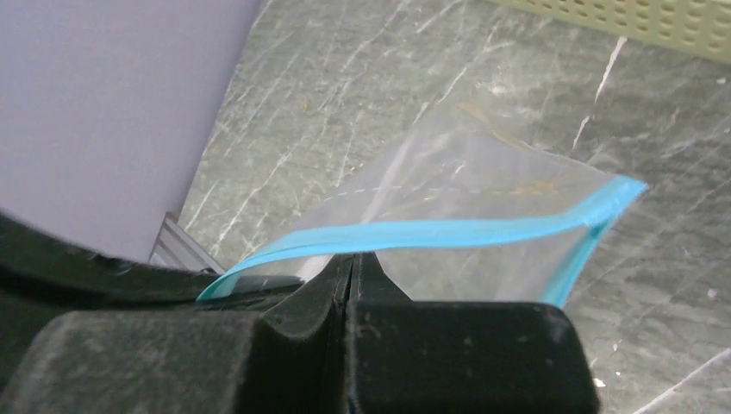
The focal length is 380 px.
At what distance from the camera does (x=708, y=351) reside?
237 millimetres

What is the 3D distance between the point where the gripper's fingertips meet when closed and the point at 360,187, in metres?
0.261

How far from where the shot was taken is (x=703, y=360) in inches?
9.36

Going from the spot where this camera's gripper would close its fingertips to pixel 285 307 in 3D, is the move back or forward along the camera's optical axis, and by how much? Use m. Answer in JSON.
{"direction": "back", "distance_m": 0.066}

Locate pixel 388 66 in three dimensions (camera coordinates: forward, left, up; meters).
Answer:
(0.417, -0.018, 0.154)

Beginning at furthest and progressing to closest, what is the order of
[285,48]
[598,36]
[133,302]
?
[285,48] → [598,36] → [133,302]

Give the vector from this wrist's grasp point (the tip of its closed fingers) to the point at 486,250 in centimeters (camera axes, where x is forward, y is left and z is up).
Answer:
(17.6, -10.5, -2.1)

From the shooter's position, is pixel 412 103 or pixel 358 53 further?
pixel 358 53

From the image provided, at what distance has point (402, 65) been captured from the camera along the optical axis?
16.02 inches

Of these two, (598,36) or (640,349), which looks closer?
(640,349)

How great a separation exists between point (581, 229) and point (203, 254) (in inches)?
19.49

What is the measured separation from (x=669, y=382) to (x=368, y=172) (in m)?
0.299

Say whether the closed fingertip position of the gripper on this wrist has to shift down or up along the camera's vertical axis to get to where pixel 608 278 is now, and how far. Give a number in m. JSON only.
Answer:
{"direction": "down", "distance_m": 0.035}

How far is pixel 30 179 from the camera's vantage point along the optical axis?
0.468m

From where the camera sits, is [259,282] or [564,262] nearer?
[259,282]

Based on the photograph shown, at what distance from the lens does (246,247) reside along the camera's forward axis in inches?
19.90

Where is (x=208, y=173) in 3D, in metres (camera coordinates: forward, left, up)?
(0.582, 0.256, 0.049)

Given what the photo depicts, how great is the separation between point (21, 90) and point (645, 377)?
0.670m

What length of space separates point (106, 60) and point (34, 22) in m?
0.074

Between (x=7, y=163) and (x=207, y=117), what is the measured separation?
250mm

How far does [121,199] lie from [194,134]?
0.478 ft

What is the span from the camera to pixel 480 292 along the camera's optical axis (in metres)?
0.323

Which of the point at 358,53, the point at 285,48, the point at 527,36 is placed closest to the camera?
the point at 527,36

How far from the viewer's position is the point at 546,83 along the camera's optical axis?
0.319 metres

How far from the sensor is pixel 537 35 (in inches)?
12.98

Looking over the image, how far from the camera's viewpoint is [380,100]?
0.416 meters

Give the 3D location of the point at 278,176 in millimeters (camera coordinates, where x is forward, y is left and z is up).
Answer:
(491, 124, 38)
